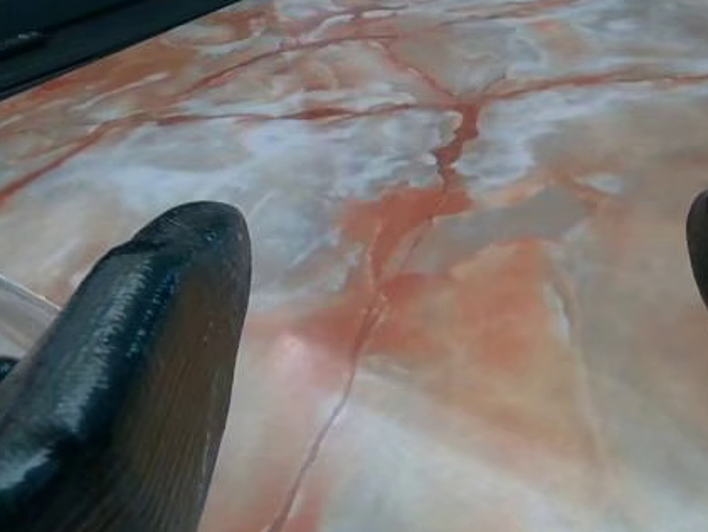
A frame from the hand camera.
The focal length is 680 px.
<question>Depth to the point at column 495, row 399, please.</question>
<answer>Approx. 20.8 cm</answer>
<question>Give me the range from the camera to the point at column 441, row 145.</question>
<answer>Approx. 36.8 cm</answer>
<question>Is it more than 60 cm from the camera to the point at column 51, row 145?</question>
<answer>No</answer>
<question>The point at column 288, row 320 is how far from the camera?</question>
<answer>Approx. 25.9 cm</answer>
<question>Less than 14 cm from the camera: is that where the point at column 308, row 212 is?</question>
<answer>No</answer>
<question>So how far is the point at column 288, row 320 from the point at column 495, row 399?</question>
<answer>Approx. 8.8 cm</answer>
